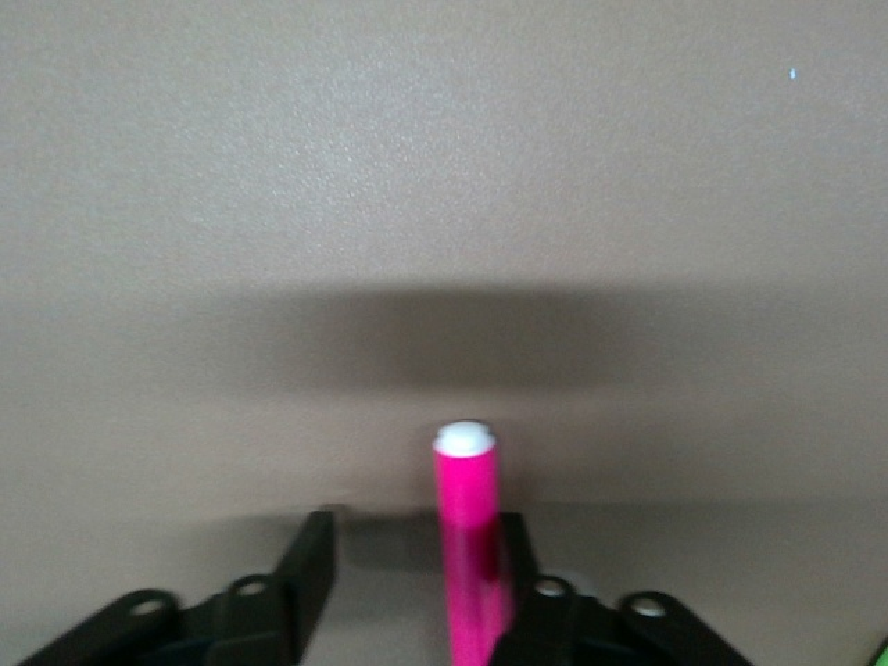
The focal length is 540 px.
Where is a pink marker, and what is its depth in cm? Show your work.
Location: (464, 444)
Opposite edges: (443, 546), (498, 541)
Span in the image = √((498 − 443)² + (546 − 541)²) = 55 px
Real span ≈ 1.5 cm
Distance from the camera = focal length × real span / span in the image = 540 × 1.5 / 55 = 14.7 cm
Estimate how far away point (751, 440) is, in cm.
15.7
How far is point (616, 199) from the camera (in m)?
0.143
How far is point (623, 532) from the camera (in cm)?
16.1
